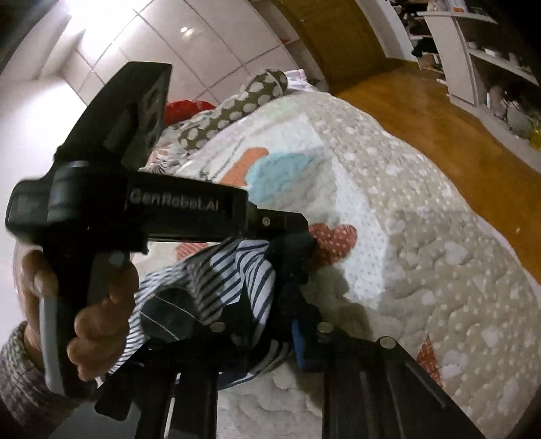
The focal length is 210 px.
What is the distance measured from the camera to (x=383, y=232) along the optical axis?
0.125m

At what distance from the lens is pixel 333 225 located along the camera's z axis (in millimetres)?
151

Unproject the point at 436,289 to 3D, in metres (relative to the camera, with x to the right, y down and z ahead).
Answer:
(0.092, 0.031, 0.083)

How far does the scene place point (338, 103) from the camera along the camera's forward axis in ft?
1.017

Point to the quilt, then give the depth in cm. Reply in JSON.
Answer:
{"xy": [423, 270], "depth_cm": 9.4}

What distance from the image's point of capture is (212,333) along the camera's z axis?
78 mm

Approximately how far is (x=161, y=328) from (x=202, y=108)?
1.035 m

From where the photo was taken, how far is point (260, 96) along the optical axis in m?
0.515

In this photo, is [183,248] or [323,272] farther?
[183,248]

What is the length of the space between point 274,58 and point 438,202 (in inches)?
81.92

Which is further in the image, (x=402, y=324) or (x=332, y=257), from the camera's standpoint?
(x=332, y=257)

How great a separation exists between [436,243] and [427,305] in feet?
0.138

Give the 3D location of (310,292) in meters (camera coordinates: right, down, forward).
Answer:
(0.028, 0.039, 0.130)

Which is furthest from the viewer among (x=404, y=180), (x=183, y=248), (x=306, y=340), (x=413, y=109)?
(x=413, y=109)

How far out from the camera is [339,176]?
178mm

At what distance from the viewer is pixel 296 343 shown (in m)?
0.077

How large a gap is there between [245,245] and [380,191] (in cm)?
11.2

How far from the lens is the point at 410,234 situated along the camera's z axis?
113 mm

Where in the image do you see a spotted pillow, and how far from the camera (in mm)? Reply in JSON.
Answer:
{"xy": [237, 108], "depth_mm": 547}

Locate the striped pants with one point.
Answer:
[237, 270]
